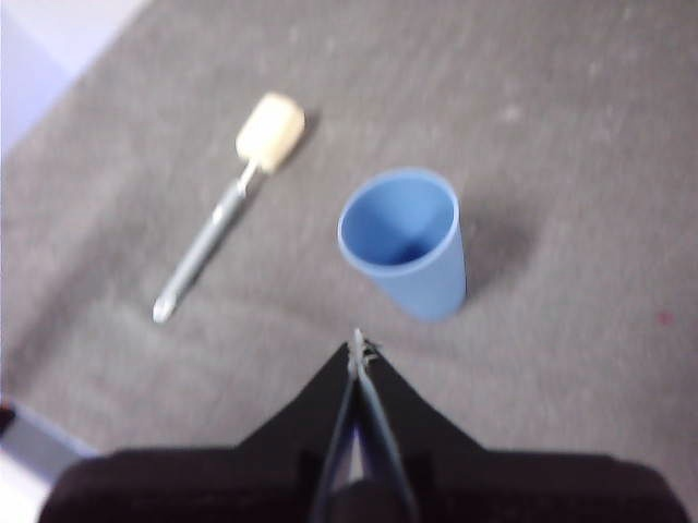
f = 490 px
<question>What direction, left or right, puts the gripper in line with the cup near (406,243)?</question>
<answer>Right.</answer>
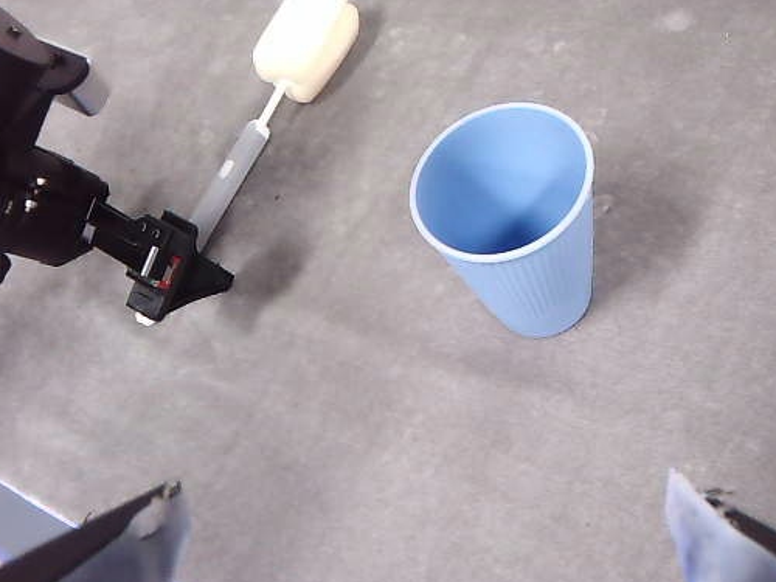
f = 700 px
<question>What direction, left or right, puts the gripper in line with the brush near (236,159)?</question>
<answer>Left.</answer>
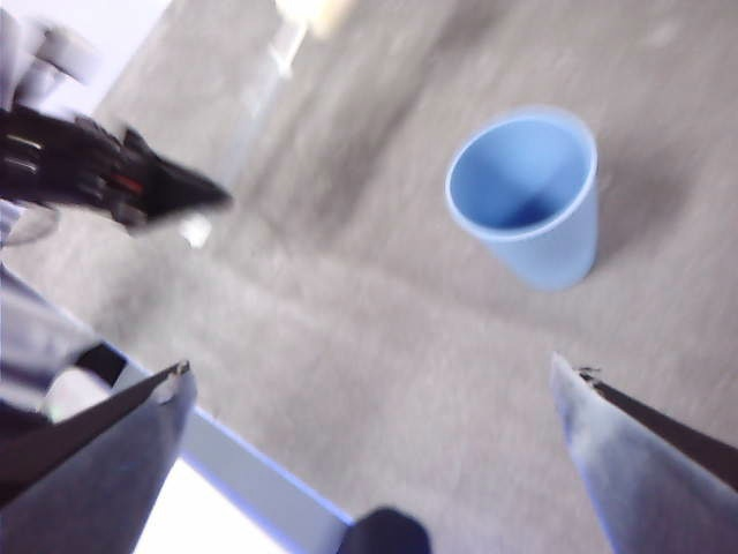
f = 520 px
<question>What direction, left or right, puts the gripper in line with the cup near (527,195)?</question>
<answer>Right.</answer>
